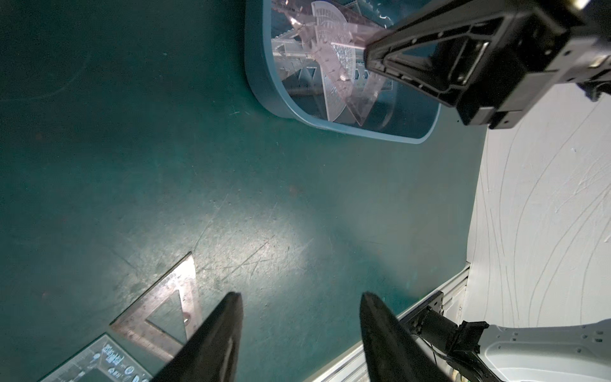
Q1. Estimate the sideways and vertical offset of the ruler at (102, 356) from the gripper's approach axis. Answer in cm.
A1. 14.9 centimeters left / 9.0 centimeters down.

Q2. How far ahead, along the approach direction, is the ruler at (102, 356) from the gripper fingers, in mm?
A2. About 26 millimeters.

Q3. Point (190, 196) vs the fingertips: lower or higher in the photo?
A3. Higher.

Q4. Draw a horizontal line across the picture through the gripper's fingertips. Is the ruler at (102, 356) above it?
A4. No.

